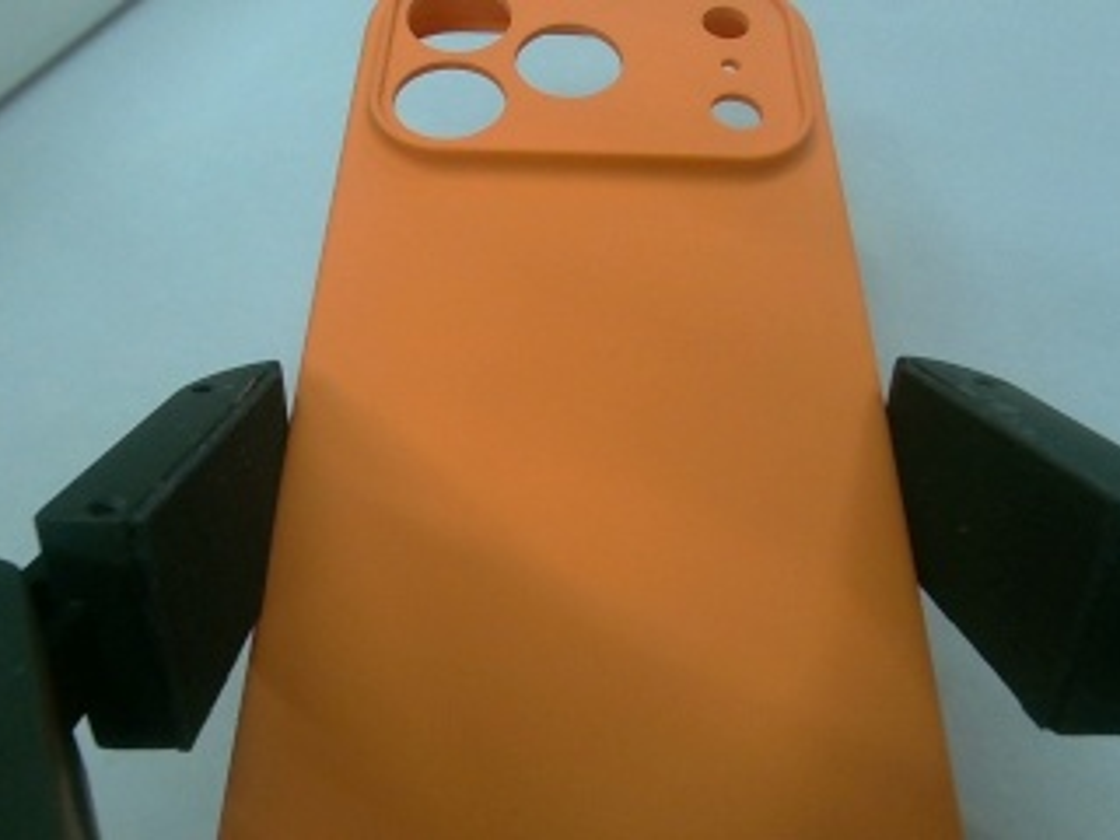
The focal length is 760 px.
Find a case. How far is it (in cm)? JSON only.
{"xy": [596, 435], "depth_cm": 8.0}
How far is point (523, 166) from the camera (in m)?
0.095
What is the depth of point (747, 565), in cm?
7.5
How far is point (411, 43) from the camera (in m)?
0.107
